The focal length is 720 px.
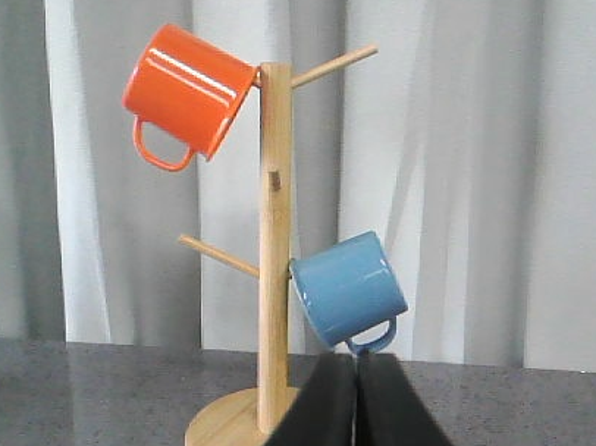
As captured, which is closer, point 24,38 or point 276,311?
point 276,311

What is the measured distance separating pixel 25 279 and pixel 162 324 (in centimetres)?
14.3

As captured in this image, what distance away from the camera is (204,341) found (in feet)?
2.417

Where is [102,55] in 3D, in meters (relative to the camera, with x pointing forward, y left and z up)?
(0.644, 0.168, 0.145)

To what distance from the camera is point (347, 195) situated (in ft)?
2.174

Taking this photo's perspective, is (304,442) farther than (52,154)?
No

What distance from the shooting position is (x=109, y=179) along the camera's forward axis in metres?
0.683

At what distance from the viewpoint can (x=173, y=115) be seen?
1.551 ft

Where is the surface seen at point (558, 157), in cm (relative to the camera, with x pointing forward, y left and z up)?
(62.1, -22.8, 5.7)

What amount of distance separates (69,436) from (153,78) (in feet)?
0.958

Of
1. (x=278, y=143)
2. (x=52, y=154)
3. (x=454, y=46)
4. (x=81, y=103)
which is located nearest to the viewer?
(x=278, y=143)

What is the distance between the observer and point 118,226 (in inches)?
27.83

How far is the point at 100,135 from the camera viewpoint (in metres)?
0.663

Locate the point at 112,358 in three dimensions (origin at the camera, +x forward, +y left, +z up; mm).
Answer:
(704, 176, -129)

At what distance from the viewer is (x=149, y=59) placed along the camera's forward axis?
463 millimetres

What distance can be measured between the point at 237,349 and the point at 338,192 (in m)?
0.186

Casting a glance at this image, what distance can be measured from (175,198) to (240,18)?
0.198 metres

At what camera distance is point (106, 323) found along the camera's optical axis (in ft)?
2.399

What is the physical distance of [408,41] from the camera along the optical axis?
598 millimetres

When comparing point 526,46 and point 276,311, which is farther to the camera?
point 526,46

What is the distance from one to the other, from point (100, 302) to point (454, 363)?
1.152 feet

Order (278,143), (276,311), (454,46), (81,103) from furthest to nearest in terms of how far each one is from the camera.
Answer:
(81,103), (454,46), (276,311), (278,143)

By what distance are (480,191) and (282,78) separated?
9.85 inches
